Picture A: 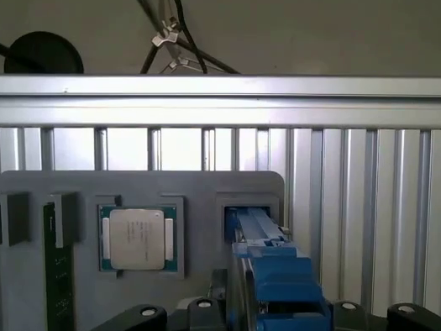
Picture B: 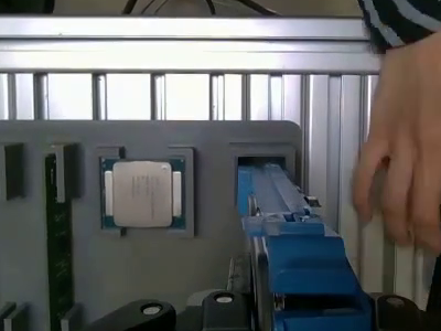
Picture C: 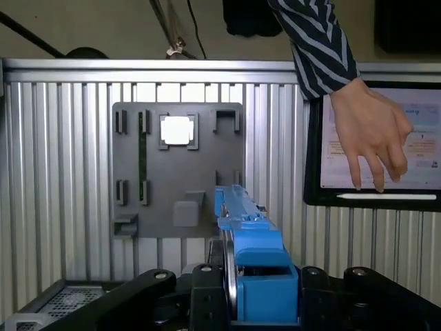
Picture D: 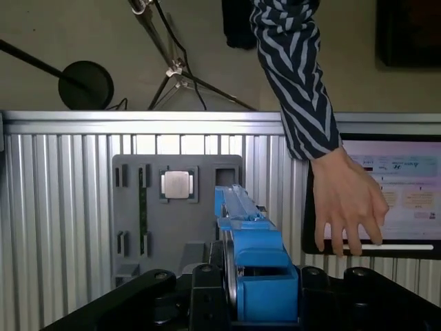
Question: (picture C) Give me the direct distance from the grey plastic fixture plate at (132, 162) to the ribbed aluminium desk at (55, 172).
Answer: 129 millimetres

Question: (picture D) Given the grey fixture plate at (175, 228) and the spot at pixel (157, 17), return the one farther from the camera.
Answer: the spot at pixel (157, 17)

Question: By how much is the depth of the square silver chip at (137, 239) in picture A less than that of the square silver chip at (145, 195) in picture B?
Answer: 57 millimetres

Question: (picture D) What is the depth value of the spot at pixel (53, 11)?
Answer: 1226 millimetres

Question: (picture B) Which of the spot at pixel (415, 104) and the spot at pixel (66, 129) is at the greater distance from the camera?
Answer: the spot at pixel (66, 129)

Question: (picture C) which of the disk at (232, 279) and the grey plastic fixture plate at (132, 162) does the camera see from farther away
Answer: the grey plastic fixture plate

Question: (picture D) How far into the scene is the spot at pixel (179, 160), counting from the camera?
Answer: 431 millimetres

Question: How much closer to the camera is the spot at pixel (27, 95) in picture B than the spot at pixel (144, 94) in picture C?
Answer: 137 millimetres

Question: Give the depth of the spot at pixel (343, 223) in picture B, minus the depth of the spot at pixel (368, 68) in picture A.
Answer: -745 millimetres

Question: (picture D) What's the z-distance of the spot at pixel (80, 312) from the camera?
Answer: 78 millimetres

